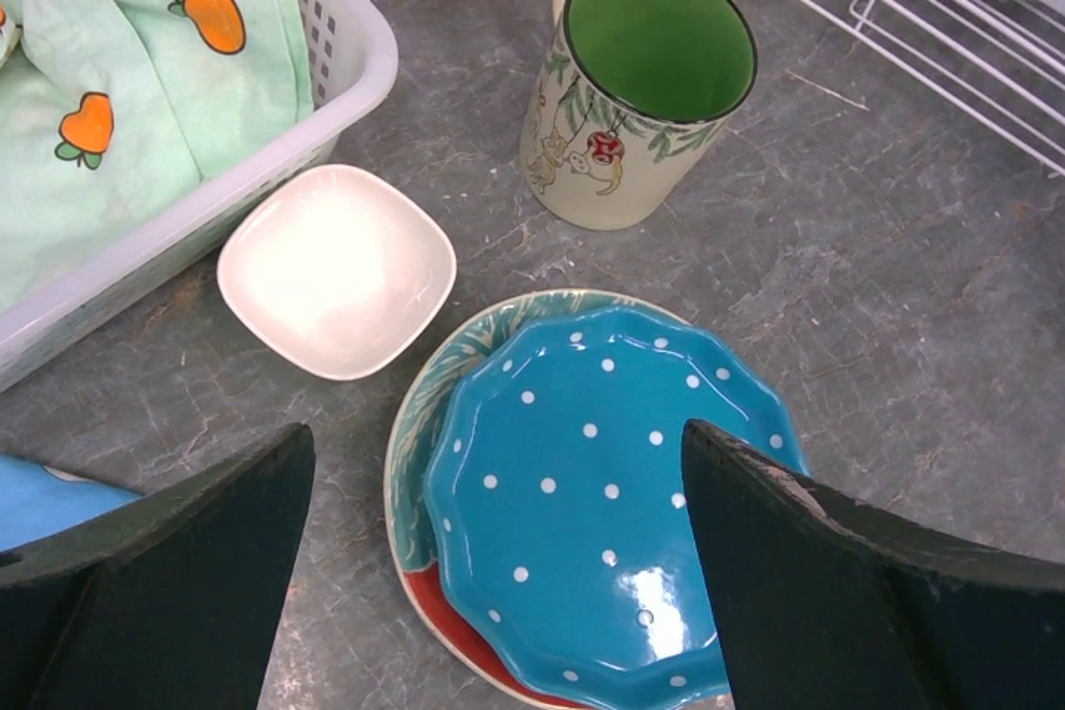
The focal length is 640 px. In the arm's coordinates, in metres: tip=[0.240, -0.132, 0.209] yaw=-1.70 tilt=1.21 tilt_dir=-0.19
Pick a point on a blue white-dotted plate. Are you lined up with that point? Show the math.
Blue white-dotted plate: pixel (573, 583)
Spot straight below the gripper: (439, 504)
Offset right in the image ≈ 0.066 m
Offset up in the image ≈ -0.037 m
Image right, in the arm's axes = (cos(yaw), sin(yaw)) = (cos(-1.70), sin(-1.70)) = (-0.129, -0.992)
Image up, in the arm's axes = (-sin(yaw), cos(yaw)) = (0.992, -0.129)
Move = offset right × image right + offset up × image up = 0.066 × (-0.129, -0.992) + (-0.037) × (0.992, -0.129) = (-0.045, -0.061) m
Goal = tip + move = (0.240, -0.132) + (-0.045, -0.061) = (0.195, -0.193) m
Distance to move = √((-0.045)² + (-0.061)²) = 0.076 m
Lined up (within 0.02 m)? 0.076 ≥ 0.02, so no
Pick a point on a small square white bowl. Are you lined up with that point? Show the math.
Small square white bowl: pixel (337, 262)
Spot straight below the gripper: (439, 504)
Offset right in the image ≈ -0.057 m
Offset up in the image ≈ 0.127 m
Image right, in the arm's axes = (cos(yaw), sin(yaw)) = (cos(-1.70), sin(-1.70)) = (-0.129, -0.992)
Image up, in the arm's axes = (-sin(yaw), cos(yaw)) = (0.992, -0.129)
Move = offset right × image right + offset up × image up = -0.057 × (-0.129, -0.992) + 0.127 × (0.992, -0.129) = (0.133, 0.040) m
Goal = tip + move = (0.240, -0.132) + (0.133, 0.040) = (0.373, -0.092) m
Distance to move = √(0.133² + 0.040²) = 0.139 m
Lined up (within 0.02 m)? 0.139 ≥ 0.02, so no
